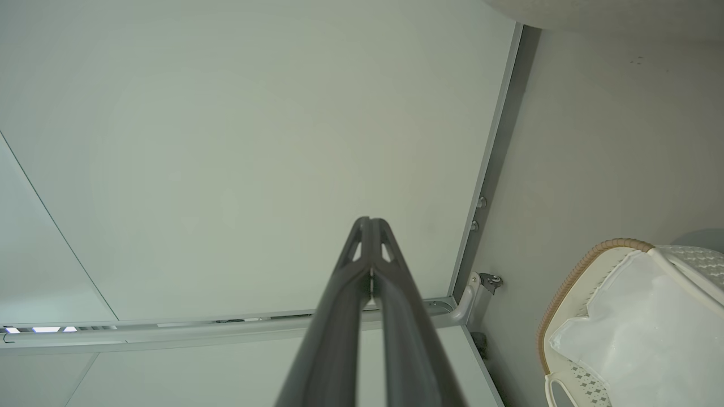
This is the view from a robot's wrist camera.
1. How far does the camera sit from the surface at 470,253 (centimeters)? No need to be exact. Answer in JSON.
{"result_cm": 99}
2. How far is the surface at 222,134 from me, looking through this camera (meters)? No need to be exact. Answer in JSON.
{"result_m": 0.65}
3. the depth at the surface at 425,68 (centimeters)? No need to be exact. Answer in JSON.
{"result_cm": 62}
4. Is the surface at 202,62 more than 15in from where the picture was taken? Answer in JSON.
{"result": true}
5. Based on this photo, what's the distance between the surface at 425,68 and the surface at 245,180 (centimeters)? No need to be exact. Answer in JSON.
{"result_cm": 51}
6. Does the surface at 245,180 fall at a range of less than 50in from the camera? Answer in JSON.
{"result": true}
